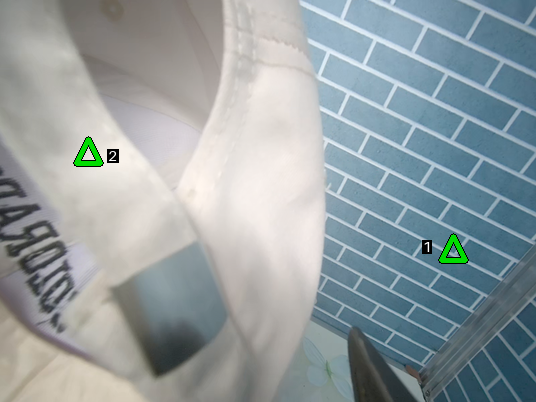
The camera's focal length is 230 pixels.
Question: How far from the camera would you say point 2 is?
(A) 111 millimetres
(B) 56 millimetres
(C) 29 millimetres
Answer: B

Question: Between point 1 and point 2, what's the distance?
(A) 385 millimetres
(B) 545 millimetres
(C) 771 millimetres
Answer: B

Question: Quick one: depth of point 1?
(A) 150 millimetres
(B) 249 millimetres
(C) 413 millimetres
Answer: C

